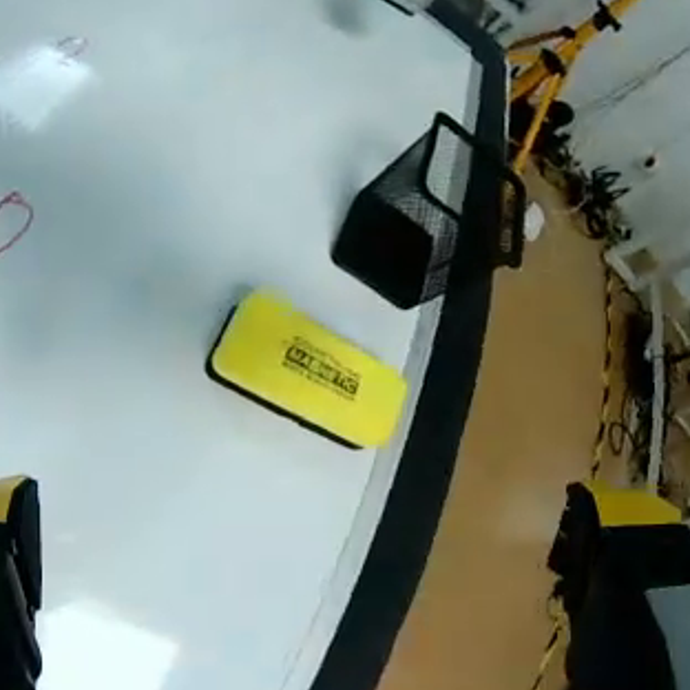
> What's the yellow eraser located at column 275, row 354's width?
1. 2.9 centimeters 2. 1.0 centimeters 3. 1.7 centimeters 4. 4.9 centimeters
4.
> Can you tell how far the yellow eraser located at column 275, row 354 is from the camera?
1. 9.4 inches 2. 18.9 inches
1.
